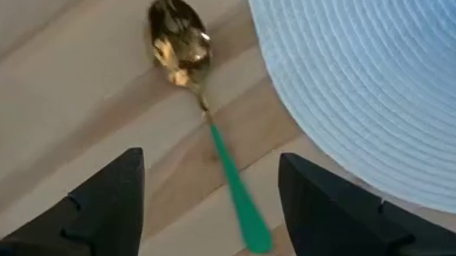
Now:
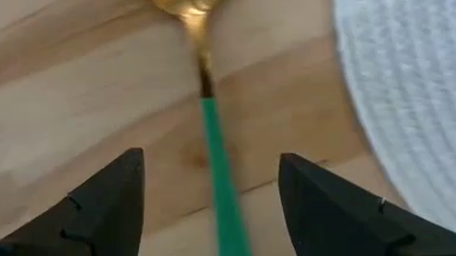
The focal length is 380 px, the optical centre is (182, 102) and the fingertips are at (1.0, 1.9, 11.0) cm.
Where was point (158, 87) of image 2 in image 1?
[182, 124]
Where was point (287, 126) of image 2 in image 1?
[257, 129]
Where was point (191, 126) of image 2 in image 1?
[205, 140]
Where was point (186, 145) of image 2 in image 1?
[204, 150]
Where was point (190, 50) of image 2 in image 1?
[195, 102]
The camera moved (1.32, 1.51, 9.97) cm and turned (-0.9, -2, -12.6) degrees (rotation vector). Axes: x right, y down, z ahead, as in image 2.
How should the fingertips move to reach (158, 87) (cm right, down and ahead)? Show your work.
In image 1: (182, 124)
Lens distortion: small
Corrected for the turn = (182, 124) rotated by (0.9, 2, 12.6) degrees = (191, 119)
Shift in x = 191 − 158 = 33 px
Pixels from centre = 191 − 182 = 9 px
Depth = (focal length × move right − pixels from centre × move ahead) ÷ shift = (380 × 1.32 − 9 × 9.97) ÷ 33 = (501.6 − 89.73) ÷ 33 = 411.87 ÷ 33 = 12.5 cm
Right of the camera = (x − centre x) × depth ÷ focal length = (158 − 182) × 12.5 ÷ 380 = -0.8 cm
Down from the camera = (y − centre y) × depth ÷ focal length = (87 − 102) × 12.5 ÷ 380 = -0.5 cm
From the fingertips = (right, down, depth) − fingertips = (-0.8, -0.5, 12.5) − (1.0, 1.9, 11.0) = (-1.8, -2.4, 1.5) cm
If I closed now, would that point be between the fingertips? no
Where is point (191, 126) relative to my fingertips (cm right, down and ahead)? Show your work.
In image 1: (205, 140)
Lens distortion: small
Corrected for the turn = (205, 140) rotated by (0.9, 2, 12.6) degrees = (210, 140)
Shift in x = 210 − 191 = 19 px
Pixels from centre = 210 − 182 = 28 px
Depth = (focal length × move right − pixels from centre × move ahead) ÷ shift = (380 × 1.32 − 28 × 9.97) ÷ 19 = (501.6 − 279.16) ÷ 19 = 222.44 ÷ 19 = 11.7 cm
Right of the camera = (x − centre x) × depth ÷ focal length = (191 − 182) × 11.7 ÷ 380 = 0.3 cm
Down from the camera = (y − centre y) × depth ÷ focal length = (126 − 102) × 11.7 ÷ 380 = 0.7 cm
From the fingertips = (right, down, depth) − fingertips = (0.3, 0.7, 11.7) − (1.0, 1.9, 11.0) = (-0.7, -1.2, 0.7) cm
If I closed now, would that point be between the fingertips? maybe
